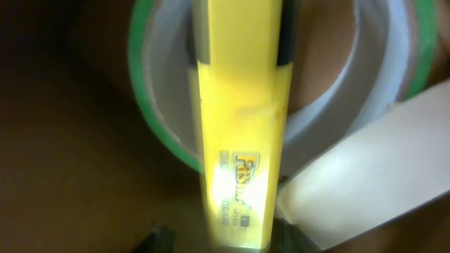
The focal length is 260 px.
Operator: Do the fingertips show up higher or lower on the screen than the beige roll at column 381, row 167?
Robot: In the picture, the fingertips appear lower than the beige roll at column 381, row 167.
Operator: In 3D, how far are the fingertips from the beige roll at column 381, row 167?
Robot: Around 5.7 centimetres, I'd say.
